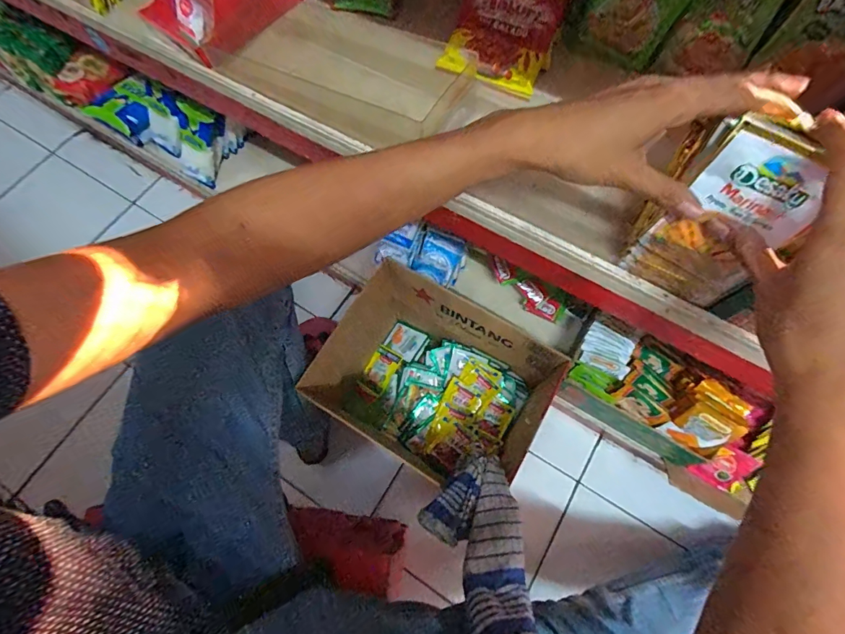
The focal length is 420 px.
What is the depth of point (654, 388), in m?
0.647
